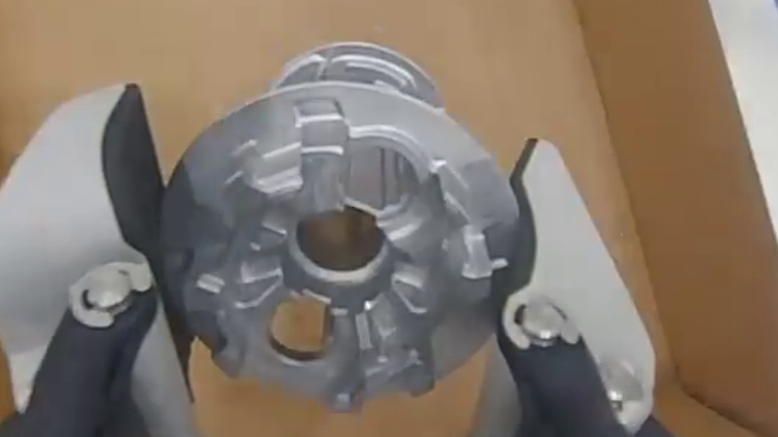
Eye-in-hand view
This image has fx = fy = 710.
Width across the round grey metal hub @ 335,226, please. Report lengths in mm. ~56 mm.
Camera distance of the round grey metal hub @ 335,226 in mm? ~119 mm.
